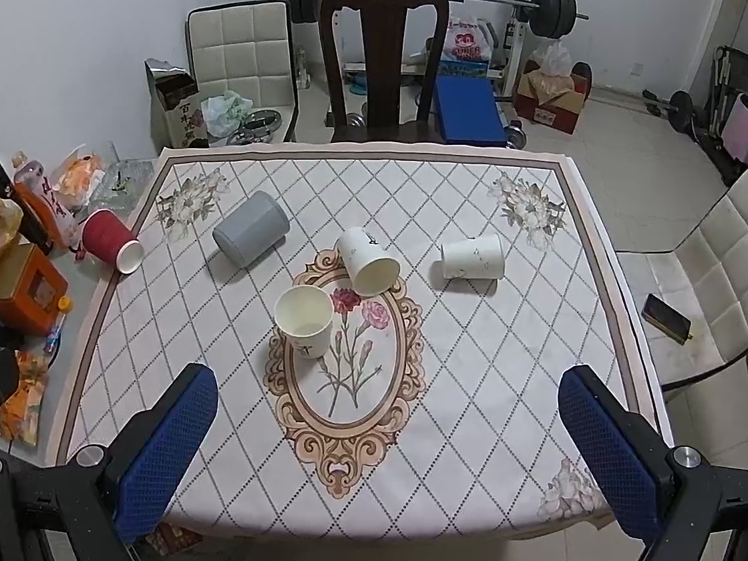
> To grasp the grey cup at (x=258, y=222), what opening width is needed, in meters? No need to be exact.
0.11 meters
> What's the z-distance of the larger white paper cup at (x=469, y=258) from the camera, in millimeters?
601 millimeters
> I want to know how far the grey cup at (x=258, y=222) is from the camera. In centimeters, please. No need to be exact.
62 centimeters
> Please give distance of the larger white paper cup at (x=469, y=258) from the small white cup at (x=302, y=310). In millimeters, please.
253 millimeters
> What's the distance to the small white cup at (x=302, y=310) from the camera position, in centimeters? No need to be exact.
52 centimeters
